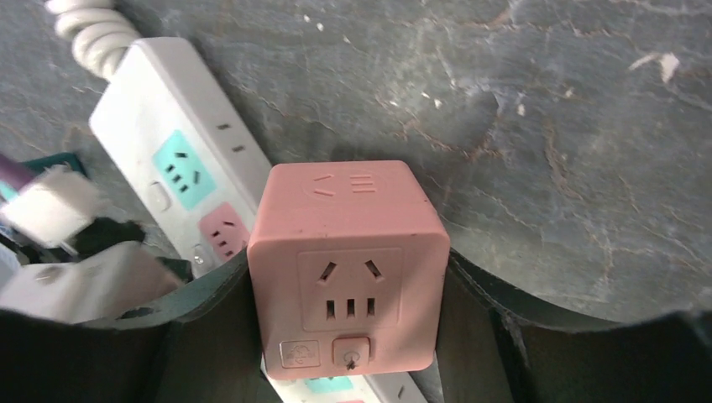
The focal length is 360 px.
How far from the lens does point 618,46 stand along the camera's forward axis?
114 millimetres

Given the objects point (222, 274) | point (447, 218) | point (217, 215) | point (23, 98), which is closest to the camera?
point (222, 274)

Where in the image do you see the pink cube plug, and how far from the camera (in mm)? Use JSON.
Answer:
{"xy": [348, 268], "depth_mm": 105}

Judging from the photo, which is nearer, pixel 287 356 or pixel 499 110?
pixel 287 356

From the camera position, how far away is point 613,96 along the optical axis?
120 millimetres

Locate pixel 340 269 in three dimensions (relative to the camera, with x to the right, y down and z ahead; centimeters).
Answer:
(-0.4, 1.9, 10.5)

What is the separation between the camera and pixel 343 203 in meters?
0.117

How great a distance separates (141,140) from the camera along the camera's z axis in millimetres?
192

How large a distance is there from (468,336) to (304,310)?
4.7 cm

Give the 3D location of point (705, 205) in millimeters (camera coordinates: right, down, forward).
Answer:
(117, 1, 120)

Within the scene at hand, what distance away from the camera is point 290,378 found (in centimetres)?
11.8

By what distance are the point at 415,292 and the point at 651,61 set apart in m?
0.103

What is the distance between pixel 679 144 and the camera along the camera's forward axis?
117mm

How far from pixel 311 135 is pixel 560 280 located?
5.07 inches

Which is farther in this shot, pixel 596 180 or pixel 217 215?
pixel 217 215

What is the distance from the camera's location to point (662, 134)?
118mm

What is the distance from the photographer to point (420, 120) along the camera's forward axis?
0.152 meters

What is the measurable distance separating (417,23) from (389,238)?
8.8cm
